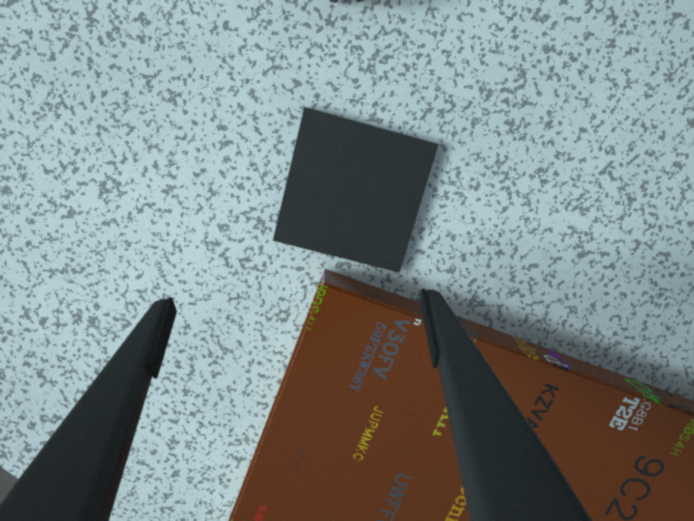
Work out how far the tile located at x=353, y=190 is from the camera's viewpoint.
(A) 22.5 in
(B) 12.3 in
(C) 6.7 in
C
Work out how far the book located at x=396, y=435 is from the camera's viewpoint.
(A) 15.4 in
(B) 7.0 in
B
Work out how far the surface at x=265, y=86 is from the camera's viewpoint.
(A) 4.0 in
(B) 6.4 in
B
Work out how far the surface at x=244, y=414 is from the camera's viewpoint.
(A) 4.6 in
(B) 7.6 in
B
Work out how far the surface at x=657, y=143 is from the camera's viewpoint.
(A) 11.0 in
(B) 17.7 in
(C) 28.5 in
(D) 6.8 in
D
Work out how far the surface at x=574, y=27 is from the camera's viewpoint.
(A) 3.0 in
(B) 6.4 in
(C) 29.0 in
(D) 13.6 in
B
